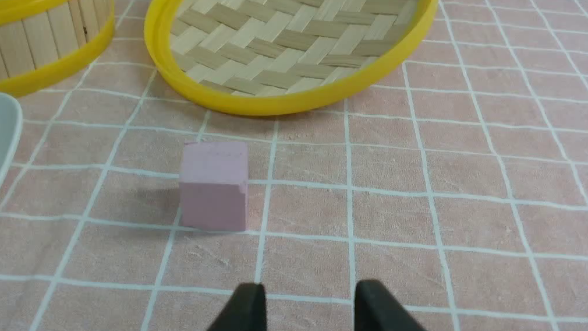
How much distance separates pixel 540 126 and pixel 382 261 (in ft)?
0.606

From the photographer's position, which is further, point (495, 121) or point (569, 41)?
point (569, 41)

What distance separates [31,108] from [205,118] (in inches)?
4.62

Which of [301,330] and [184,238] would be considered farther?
[184,238]

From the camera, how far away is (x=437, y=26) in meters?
0.494

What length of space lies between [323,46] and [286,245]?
0.590 ft

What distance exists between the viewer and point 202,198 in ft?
0.894

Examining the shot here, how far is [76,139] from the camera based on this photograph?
0.337m

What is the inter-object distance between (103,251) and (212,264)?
0.186 ft

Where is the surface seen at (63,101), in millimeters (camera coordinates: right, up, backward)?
(-159, 44, -367)

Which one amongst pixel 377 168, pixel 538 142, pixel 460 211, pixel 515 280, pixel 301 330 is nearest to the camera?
pixel 301 330

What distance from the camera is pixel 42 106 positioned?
36.2 cm

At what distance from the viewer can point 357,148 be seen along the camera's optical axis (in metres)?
0.349

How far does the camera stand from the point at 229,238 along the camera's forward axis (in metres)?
0.284

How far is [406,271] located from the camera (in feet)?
0.897

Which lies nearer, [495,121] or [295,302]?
[295,302]

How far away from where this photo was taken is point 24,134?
1.110 ft

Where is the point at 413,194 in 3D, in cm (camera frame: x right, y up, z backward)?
(7.2, -1.7, -31.9)

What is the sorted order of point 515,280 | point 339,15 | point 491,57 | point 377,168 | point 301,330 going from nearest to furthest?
1. point 301,330
2. point 515,280
3. point 377,168
4. point 339,15
5. point 491,57

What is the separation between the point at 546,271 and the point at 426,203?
0.073 m

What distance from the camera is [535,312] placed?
0.260 meters

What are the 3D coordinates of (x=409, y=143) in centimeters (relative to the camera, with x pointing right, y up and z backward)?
(7.8, 1.5, -35.8)

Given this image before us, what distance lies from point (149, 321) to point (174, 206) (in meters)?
0.076
